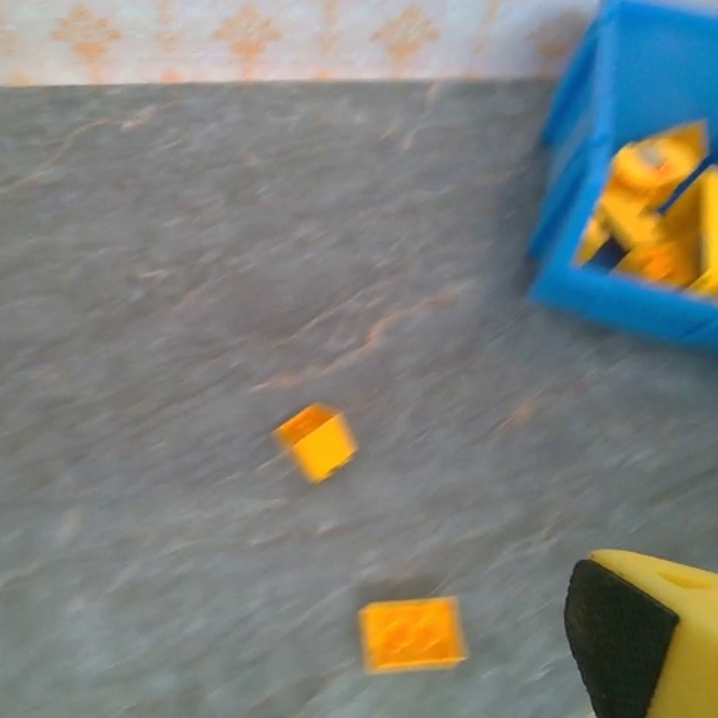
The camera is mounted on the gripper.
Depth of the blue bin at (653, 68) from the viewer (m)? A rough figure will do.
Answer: Roughly 0.47m
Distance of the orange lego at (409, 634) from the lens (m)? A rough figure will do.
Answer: Roughly 0.32m
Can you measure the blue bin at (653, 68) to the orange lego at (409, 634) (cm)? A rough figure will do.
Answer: Roughly 47cm
